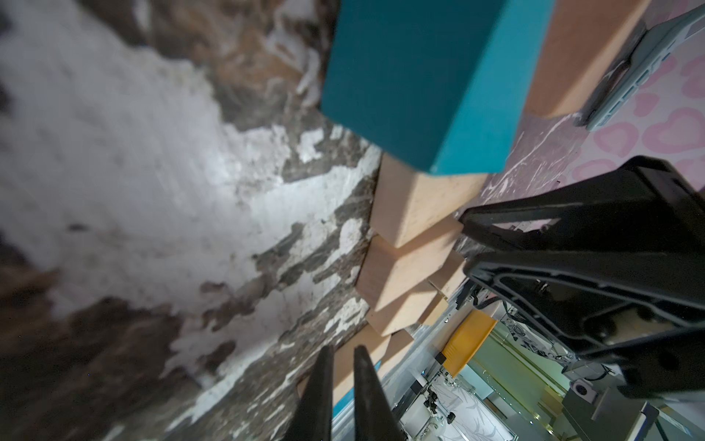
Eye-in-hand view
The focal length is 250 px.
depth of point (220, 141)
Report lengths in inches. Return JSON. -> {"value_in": 1.7}
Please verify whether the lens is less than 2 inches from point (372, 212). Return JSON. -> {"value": false}
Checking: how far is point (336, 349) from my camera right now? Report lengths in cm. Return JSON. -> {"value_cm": 14.3}
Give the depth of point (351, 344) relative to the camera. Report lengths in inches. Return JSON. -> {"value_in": 5.8}
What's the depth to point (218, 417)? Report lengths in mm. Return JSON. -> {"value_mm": 95}
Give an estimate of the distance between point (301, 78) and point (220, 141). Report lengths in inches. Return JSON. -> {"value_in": 0.7}
